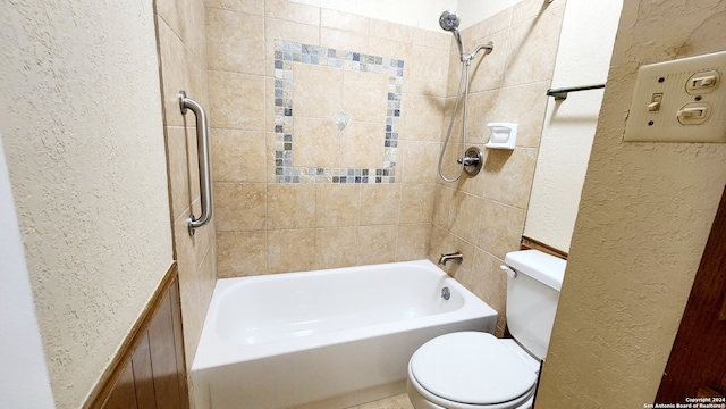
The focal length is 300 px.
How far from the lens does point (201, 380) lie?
1126 millimetres

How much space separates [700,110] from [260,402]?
155 cm

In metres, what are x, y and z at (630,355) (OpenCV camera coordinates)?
(0.40, 0.22, 0.44)

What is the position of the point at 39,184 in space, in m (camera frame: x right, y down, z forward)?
(-0.38, -0.02, 0.35)

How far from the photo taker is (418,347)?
4.81ft

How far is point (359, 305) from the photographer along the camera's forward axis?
2000 mm

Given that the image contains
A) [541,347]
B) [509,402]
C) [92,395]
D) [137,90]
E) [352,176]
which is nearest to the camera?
[92,395]

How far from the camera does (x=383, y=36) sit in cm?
173

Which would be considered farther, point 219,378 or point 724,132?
point 219,378

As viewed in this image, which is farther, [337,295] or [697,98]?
[337,295]

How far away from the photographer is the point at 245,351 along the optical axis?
121 centimetres

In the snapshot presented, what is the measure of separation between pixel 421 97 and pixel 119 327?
5.94 ft

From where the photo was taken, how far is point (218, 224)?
168 centimetres

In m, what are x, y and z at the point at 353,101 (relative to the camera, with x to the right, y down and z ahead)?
(-0.06, -0.61, 1.75)

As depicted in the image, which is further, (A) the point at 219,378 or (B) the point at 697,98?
(A) the point at 219,378

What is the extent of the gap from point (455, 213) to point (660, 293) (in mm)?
1456

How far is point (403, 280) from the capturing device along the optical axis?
81.8 inches

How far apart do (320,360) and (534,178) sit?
1242 mm

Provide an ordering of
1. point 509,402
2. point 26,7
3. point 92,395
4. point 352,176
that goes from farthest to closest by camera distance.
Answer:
point 352,176, point 509,402, point 92,395, point 26,7

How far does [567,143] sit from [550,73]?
0.31 m

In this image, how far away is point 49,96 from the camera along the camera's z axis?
1.20 feet

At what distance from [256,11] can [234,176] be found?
0.85 meters

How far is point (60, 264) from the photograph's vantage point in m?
0.39
